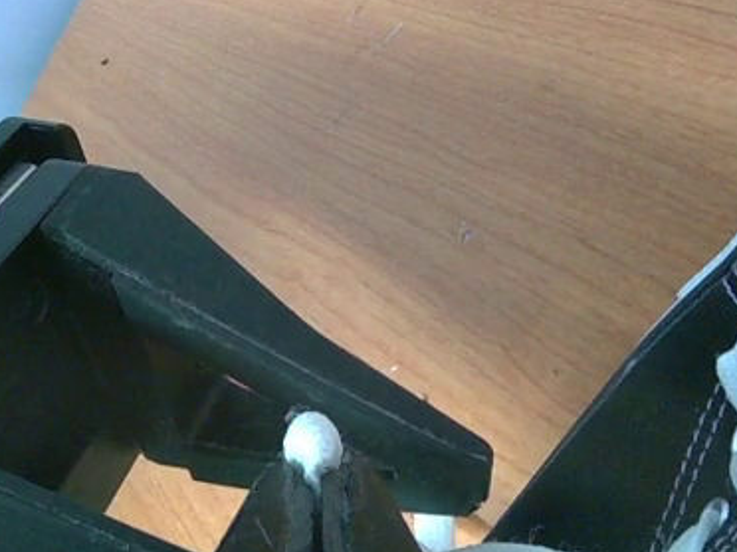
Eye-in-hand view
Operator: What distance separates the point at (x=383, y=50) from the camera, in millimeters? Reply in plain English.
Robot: The camera is 313 millimeters from the point at (x=383, y=50).
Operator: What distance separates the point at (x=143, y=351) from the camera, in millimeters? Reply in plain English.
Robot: The camera is 132 millimeters from the point at (x=143, y=351).
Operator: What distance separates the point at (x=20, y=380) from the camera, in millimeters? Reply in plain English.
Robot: The camera is 125 millimeters from the point at (x=20, y=380).
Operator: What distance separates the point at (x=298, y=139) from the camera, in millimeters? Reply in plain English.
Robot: The camera is 334 millimeters from the point at (x=298, y=139).
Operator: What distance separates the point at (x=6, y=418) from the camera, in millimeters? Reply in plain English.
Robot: The camera is 124 millimeters from the point at (x=6, y=418).
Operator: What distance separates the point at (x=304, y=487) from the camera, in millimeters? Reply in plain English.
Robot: The camera is 83 millimeters from the point at (x=304, y=487).
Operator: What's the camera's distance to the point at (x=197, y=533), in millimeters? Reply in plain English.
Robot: Around 301 millimeters.
